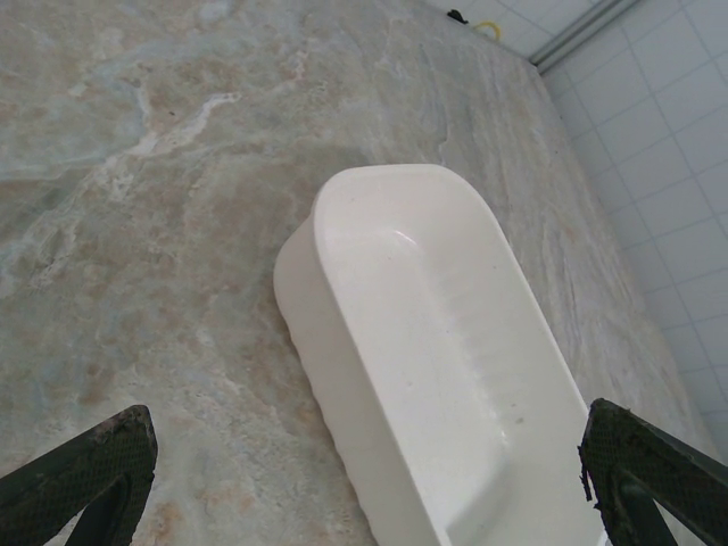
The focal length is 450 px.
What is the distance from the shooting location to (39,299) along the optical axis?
180 millimetres

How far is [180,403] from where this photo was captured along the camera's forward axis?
19.9 centimetres

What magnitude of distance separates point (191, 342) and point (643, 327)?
61.2 centimetres

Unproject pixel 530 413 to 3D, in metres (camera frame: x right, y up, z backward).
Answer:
(0.119, -0.097, -0.313)

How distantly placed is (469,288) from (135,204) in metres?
0.22

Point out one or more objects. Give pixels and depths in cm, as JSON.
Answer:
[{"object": "bin", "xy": [432, 341], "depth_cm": 31.7}]

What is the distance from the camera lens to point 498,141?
52.7 centimetres

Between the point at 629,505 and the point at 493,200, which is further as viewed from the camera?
the point at 493,200

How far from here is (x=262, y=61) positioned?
1.044ft

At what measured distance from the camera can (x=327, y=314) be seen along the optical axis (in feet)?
0.67

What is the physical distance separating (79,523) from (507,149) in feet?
1.79

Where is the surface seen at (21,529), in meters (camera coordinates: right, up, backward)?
(-0.046, -0.035, -0.060)

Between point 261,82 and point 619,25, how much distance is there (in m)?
0.70

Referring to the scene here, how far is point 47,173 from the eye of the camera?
0.20 metres

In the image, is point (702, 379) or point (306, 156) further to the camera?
point (702, 379)

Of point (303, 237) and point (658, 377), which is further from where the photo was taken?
point (658, 377)

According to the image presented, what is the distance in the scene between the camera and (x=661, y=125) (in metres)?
0.69

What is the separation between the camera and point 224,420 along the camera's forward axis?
0.21m
